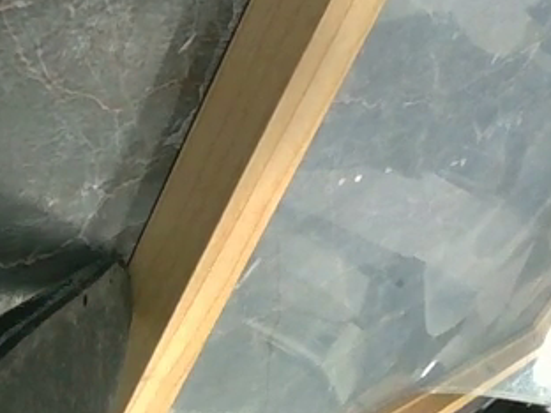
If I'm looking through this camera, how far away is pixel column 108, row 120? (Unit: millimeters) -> Roughly 128mm.
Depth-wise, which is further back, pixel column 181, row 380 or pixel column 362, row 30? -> Pixel column 181, row 380.
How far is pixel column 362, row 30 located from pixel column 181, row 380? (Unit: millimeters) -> Roughly 86mm.
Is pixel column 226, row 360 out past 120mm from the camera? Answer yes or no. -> Yes.
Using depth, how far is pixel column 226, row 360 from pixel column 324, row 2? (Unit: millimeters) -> Roughly 121mm.
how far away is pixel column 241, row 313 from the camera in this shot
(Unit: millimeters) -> Roughly 203mm.
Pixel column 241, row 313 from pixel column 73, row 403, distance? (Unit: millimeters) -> Roughly 84mm.
